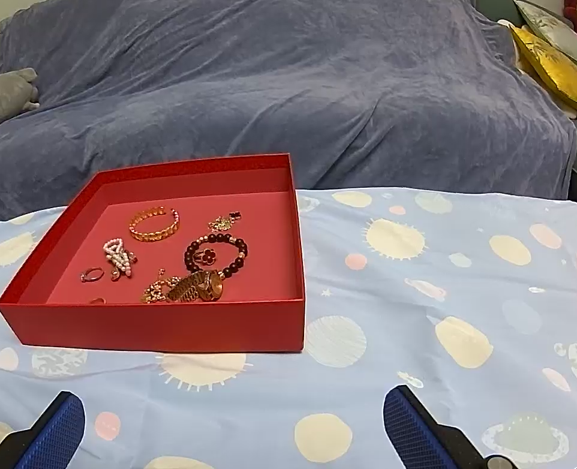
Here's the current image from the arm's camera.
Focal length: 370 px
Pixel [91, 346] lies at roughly 9.6 in from the camera.
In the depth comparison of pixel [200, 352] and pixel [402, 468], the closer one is pixel [402, 468].
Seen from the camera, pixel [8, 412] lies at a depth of 7.3 in.
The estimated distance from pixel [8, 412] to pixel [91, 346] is 3.4 in.
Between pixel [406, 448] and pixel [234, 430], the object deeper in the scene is pixel [234, 430].
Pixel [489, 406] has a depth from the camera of 8.1 in.
